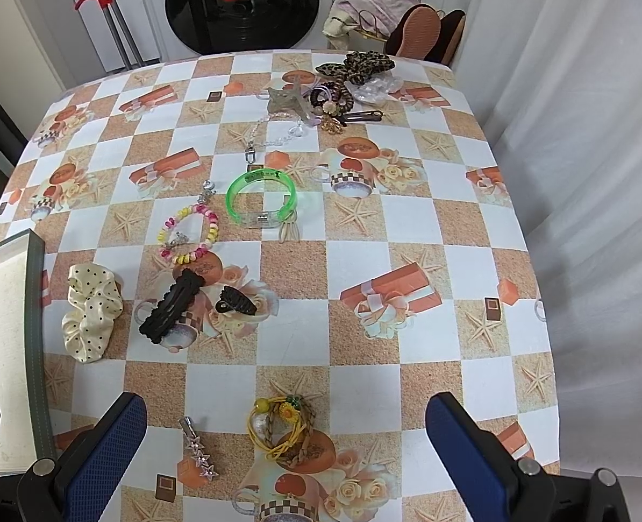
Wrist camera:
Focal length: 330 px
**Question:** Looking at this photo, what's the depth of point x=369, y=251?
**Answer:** Somewhere near 0.341 m.

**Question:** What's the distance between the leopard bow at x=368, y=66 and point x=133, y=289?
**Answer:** Roughly 0.434 m.

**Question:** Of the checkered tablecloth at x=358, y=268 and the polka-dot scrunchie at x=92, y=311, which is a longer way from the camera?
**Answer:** The more distant is the checkered tablecloth.

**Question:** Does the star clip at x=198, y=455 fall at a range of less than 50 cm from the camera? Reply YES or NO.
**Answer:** YES

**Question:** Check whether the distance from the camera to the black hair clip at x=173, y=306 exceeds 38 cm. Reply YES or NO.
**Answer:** NO

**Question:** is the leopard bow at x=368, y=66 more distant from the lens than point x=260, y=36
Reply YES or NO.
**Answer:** NO

